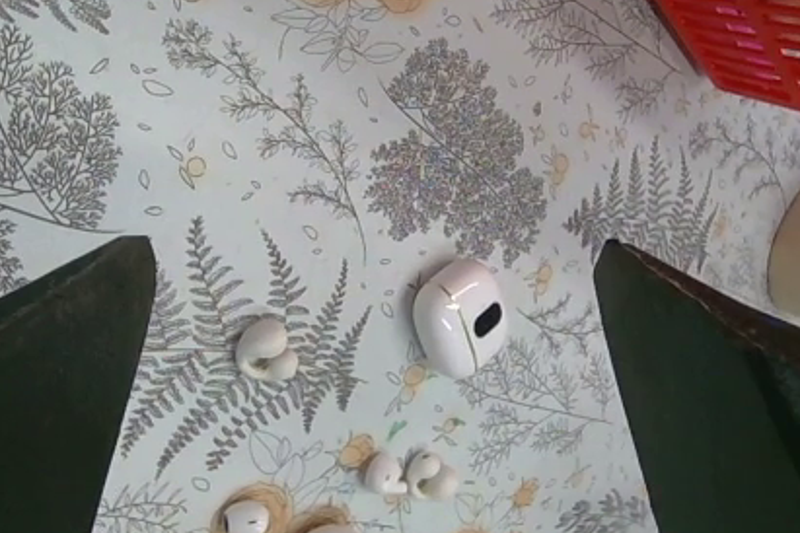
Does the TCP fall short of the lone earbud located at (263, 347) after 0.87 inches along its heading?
yes
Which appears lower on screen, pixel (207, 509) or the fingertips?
pixel (207, 509)
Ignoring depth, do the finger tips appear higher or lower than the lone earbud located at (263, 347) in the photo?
higher
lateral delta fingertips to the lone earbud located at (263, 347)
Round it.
2 inches left
